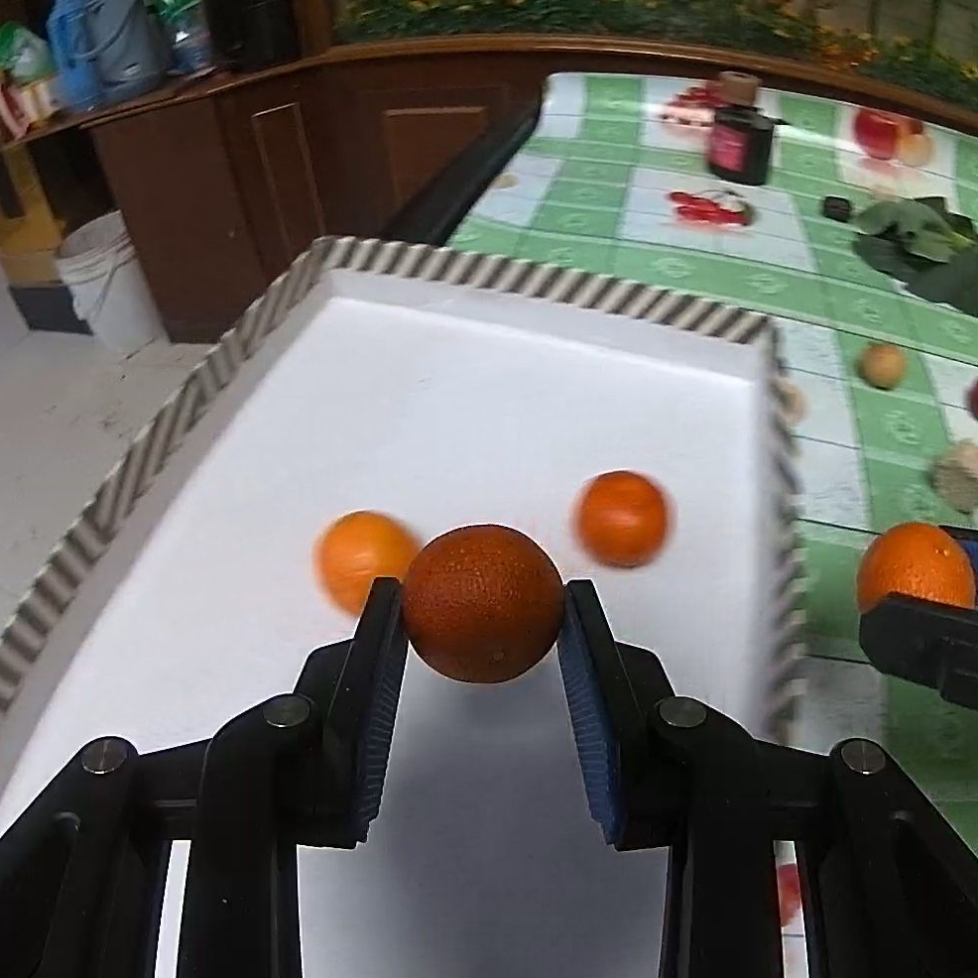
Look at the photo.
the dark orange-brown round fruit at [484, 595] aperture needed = 3 centimetres.
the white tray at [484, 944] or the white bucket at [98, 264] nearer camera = The white tray.
